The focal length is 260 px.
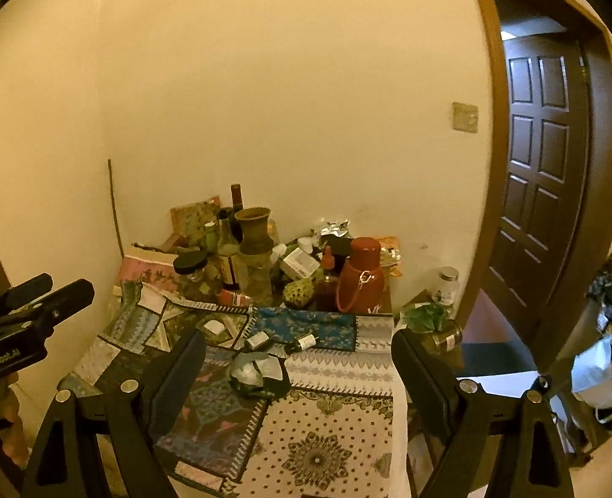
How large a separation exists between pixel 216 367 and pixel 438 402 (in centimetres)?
51.8

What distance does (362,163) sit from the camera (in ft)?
2.48

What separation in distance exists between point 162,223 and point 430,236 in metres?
1.06

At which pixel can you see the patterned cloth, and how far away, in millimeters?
(325, 441), 337 millimeters

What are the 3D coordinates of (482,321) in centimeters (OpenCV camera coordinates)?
(125.4, 48.8, 147.3)

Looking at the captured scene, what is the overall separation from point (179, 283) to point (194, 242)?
0.34m

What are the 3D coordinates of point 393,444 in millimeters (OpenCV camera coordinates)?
(148, 313, 317)

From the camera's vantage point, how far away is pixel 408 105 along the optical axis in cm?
64.0

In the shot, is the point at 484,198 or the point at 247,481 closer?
the point at 247,481

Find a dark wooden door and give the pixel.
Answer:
(544, 154)

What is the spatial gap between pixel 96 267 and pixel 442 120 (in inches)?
57.91

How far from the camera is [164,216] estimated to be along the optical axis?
38.77 inches

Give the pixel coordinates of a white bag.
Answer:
[599,373]

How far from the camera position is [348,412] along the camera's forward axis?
0.39m

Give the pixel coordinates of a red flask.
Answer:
(361, 276)

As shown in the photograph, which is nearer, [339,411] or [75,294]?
[75,294]

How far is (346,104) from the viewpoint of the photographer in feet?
2.23

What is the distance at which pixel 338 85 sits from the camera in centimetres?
65.5

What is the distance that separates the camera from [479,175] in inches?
26.73

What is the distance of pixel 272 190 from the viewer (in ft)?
2.80

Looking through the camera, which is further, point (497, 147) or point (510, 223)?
point (510, 223)
